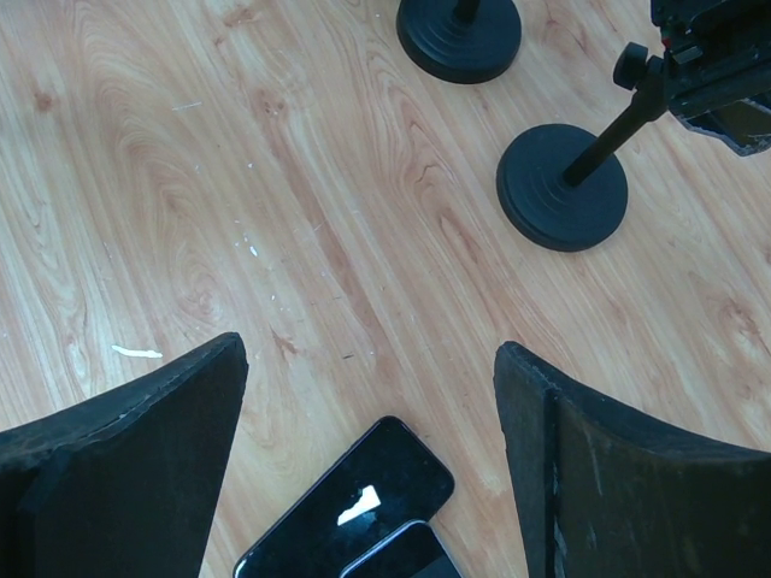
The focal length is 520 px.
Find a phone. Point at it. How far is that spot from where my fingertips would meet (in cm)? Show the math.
Where the fingertips would meet: at (368, 348), depth: about 14.9 cm
Phone: at (384, 488), depth: about 34.8 cm
Forward = object depth - fingertip depth = 34.8 - 14.9 = 19.9 cm
Right of the fingertips: about 0.3 cm
Down from the fingertips: about 11.8 cm
Total distance = sqrt(forward^2 + right^2 + down^2) = sqrt(19.9^2 + 0.3^2 + 11.8^2) = 23.1 cm
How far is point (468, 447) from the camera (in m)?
0.372
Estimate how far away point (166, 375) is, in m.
0.109
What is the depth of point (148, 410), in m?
0.091
